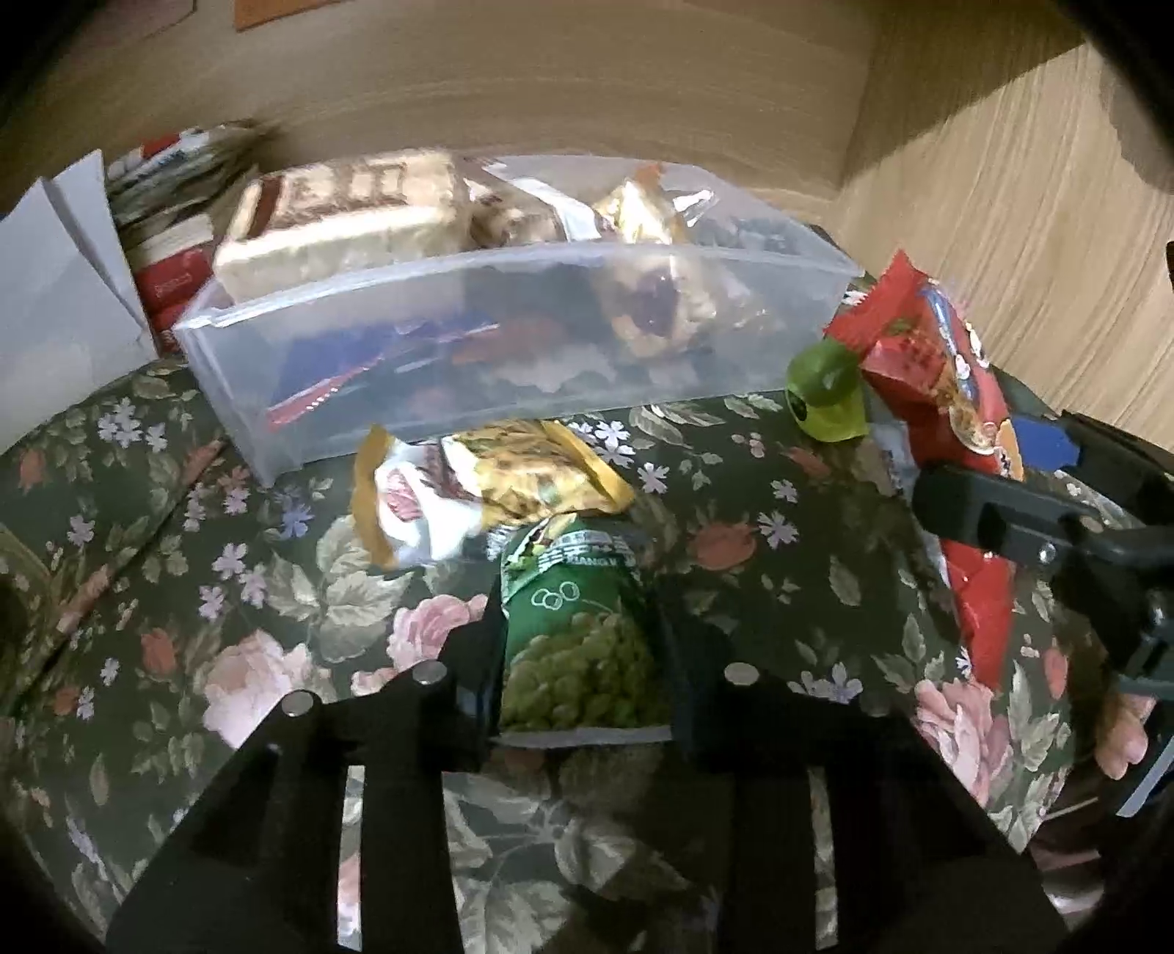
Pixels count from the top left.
Q1. If a horizontal line sweeps up the photo from its bottom edge, which would it touch first, the red packet at column 947, row 422 or the green packet at column 580, row 671?
A1. the green packet

Q2. If this photo were mirrored horizontally, would the green packet at column 580, row 671 appear to the right or left of the red packet at column 947, row 422?
A2. right

